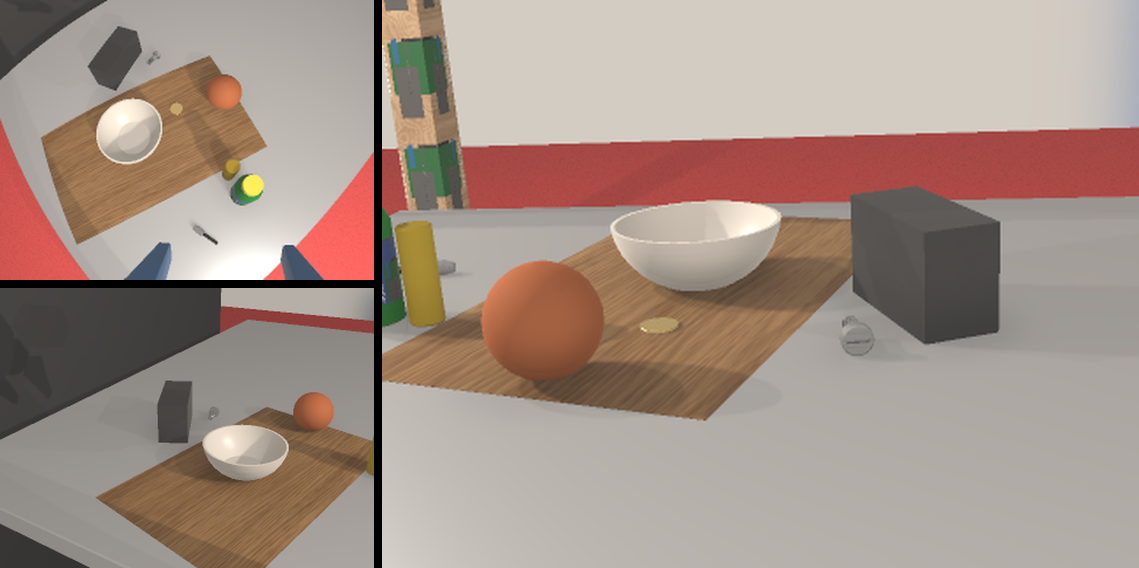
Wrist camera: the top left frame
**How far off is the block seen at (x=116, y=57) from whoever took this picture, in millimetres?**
Around 464 mm

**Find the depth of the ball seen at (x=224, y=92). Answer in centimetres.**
Around 43.7 cm

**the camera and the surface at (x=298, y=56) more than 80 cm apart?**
No

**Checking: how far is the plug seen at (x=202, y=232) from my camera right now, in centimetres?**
Around 40.9 cm

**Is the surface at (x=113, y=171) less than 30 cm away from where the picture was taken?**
No

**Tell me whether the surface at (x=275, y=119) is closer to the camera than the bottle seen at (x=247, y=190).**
No

